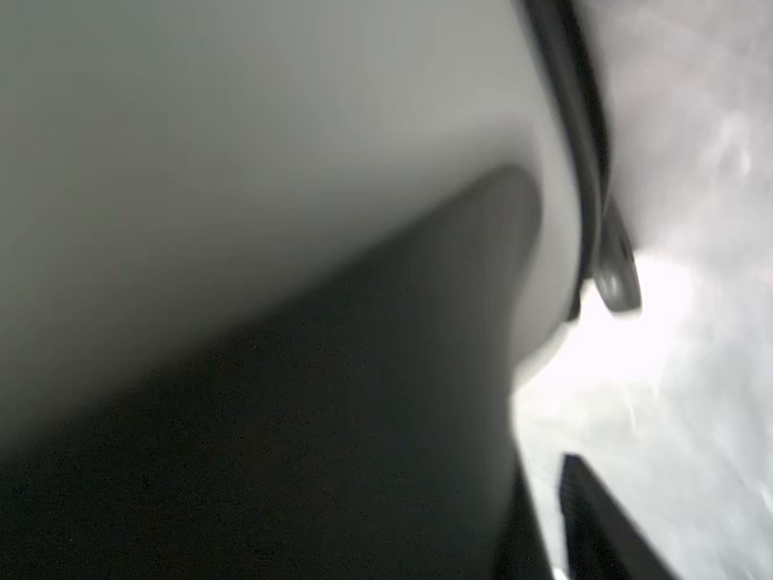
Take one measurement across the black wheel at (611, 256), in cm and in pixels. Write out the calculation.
True size ≈ 5.5 cm
Edges: (603, 216), (622, 311)
Size in the image = √((622 − 603)² + (311 − 216)²) = 97 px
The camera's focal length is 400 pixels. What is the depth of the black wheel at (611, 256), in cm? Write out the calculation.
Depth = focal length × true size / size in the image = 400 × 5.5 / 97 = 22.7 cm
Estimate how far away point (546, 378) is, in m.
0.27
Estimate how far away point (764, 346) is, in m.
0.21
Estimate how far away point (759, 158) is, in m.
0.18
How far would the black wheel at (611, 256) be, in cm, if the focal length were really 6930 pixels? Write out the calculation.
Depth = focal length × true size / size in the image = 6930 × 5.5 / 97 = 392.9 cm
